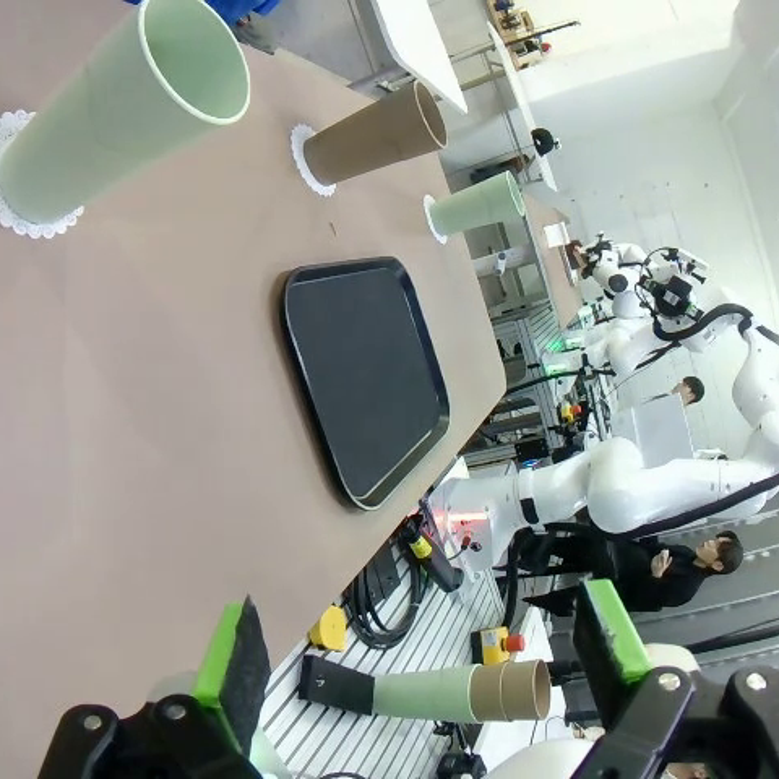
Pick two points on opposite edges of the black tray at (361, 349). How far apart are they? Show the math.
Physical span ≈ 26.1 cm
Edge pixels: (333, 264), (404, 477)
Span in the image = √((404 − 333)² + (477 − 264)²) = 225 px
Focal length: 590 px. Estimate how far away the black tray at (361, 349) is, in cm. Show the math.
Depth = focal length × physical span / span in the image = 590 × 26.1 / 225 = 68.4 cm
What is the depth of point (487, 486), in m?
1.15
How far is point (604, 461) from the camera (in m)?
1.05
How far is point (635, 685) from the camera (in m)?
0.09
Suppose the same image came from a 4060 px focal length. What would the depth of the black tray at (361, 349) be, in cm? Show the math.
Depth = focal length × physical span / span in the image = 4060 × 26.1 / 225 = 471.0 cm
